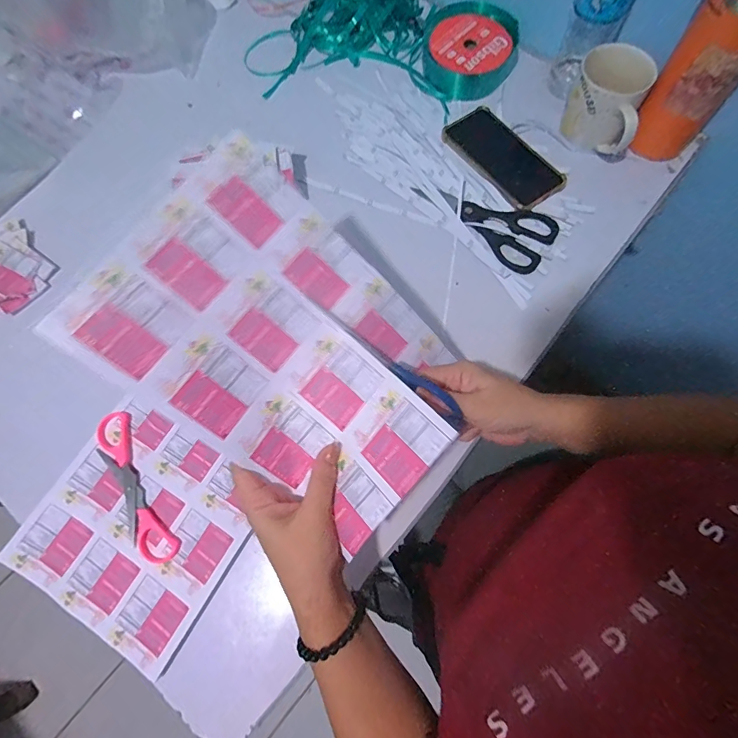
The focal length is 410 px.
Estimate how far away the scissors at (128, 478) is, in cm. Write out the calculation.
Opposite edges: (106, 416), (166, 563)
Real size across the line of sight ≈ 16.9 cm
Size in the image = sqrt((166 - 106)^2 + (563 - 416)^2) = 159 px
Depth = focal length * real size / size in the image = 410 * 16.9 / 159 = 43.6 cm
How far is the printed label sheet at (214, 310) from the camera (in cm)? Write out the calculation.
Opposite edges: (137, 231), (422, 479)
Real size across the line of sight ≈ 28.6 cm
Size in the image = sqrt((422 - 137)^2 + (479 - 231)^2) = 378 px
Depth = focal length * real size / size in the image = 410 * 28.6 / 378 = 31.0 cm
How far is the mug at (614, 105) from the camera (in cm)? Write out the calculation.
Opposite edges: (628, 44), (586, 151)
Real size across the line of sight ≈ 14.2 cm
Size in the image = sqrt((628 - 586)^2 + (151 - 44)^2) = 115 px
Depth = focal length * real size / size in the image = 410 * 14.2 / 115 = 50.6 cm
